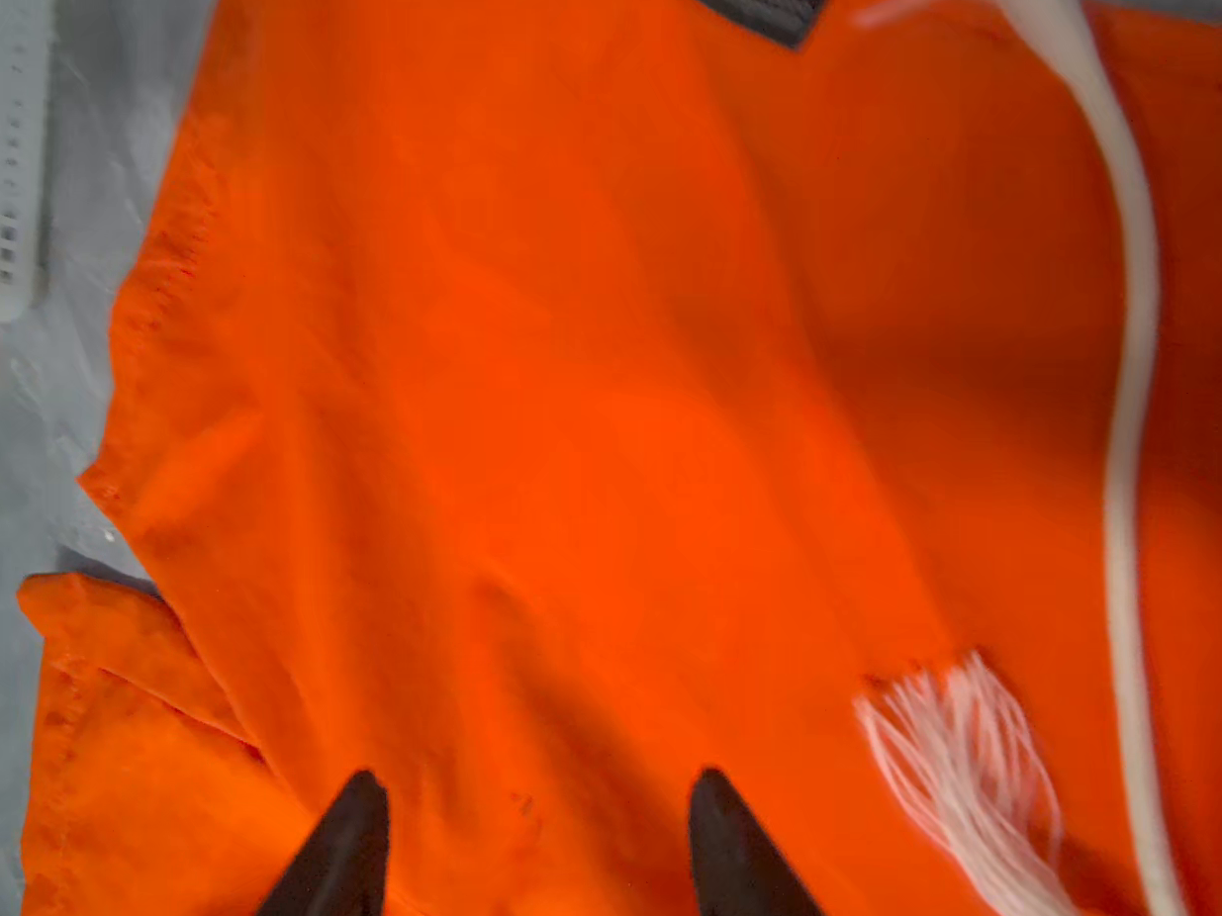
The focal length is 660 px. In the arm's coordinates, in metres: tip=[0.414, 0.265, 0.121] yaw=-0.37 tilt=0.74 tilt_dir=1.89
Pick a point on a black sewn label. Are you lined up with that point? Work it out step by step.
Black sewn label: at (759, 1)
Going straight down, the gripper lands at: (698, 656)
Offset right in the image ~ 0.021 m
Offset up in the image ~ 0.162 m
Image right, in the arm's axes = (cos(yaw), sin(yaw)) = (cos(-0.37), sin(-0.37)) = (0.932, -0.362)
Image up, in the arm's axes = (-sin(yaw), cos(yaw)) = (0.362, 0.932)
Move = offset right * image right + offset up * image up = 0.021 * (0.932, -0.362) + 0.162 * (0.362, 0.932) = (0.078, 0.143) m
New position = tip + move = (0.414, 0.265) + (0.078, 0.143) = (0.492, 0.408) m
Length of the move = sqrt(0.078**2 + 0.143**2) = 0.163 m
Lined up (within 0.02 m)? 0.163 >= 0.02, so no
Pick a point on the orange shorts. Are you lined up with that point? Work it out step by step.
Orange shorts: at (614, 338)
Going straight down, the gripper lands at: (698, 656)
Offset right in the image ~ -0.022 m
Offset up in the image ~ 0.082 m
Image right, in the arm's axes = (cos(yaw), sin(yaw)) = (cos(-0.37), sin(-0.37)) = (0.932, -0.362)
Image up, in the arm's axes = (-sin(yaw), cos(yaw)) = (0.362, 0.932)
Move = offset right * image right + offset up * image up = -0.022 * (0.932, -0.362) + 0.082 * (0.362, 0.932) = (0.009, 0.084) m
New position = tip + move = (0.414, 0.265) + (0.009, 0.084) = (0.423, 0.349) m
Length of the move = sqrt(0.009**2 + 0.084**2) = 0.084 m
Lined up (within 0.02 m)? 0.084 >= 0.02, so no
